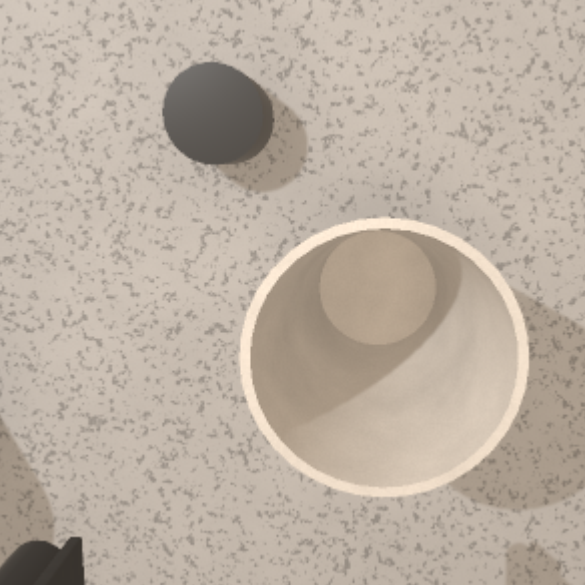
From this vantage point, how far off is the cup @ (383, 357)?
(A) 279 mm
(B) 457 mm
A

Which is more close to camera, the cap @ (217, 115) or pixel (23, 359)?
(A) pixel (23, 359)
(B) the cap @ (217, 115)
B

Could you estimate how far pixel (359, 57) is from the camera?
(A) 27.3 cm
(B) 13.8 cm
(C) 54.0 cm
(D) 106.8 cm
A

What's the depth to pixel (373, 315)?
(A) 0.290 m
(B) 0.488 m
A

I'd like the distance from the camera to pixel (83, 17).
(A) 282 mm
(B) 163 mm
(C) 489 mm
A

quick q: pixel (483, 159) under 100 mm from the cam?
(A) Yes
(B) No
B

